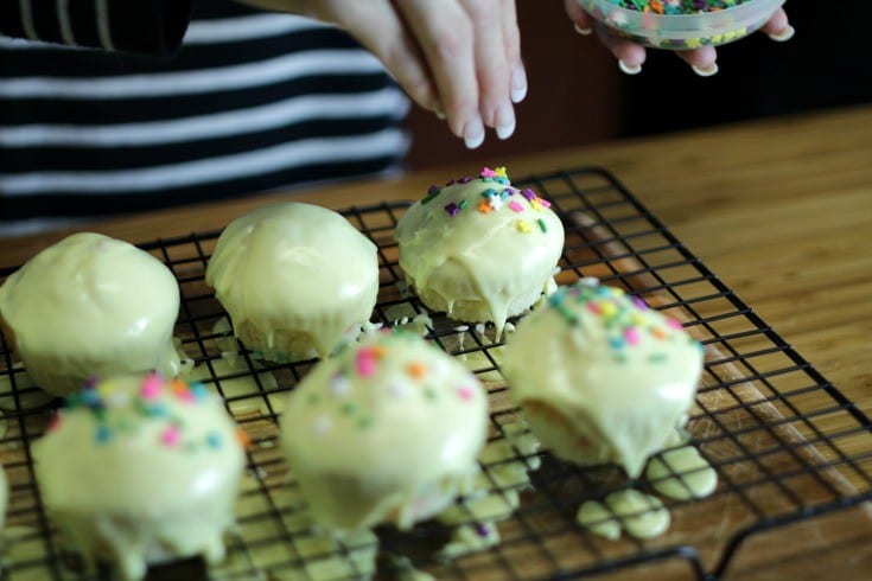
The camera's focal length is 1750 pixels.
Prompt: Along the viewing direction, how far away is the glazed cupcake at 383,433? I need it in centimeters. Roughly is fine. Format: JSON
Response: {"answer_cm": 55}

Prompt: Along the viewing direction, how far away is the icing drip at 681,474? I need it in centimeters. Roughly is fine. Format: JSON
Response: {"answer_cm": 60}

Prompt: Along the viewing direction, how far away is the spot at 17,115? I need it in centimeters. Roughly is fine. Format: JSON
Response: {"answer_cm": 78}

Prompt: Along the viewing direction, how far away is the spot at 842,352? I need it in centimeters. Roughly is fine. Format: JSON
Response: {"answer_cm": 69}

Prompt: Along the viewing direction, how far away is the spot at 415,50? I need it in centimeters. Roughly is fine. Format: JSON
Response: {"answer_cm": 60}

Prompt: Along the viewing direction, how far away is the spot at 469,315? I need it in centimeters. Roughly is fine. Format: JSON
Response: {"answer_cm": 68}

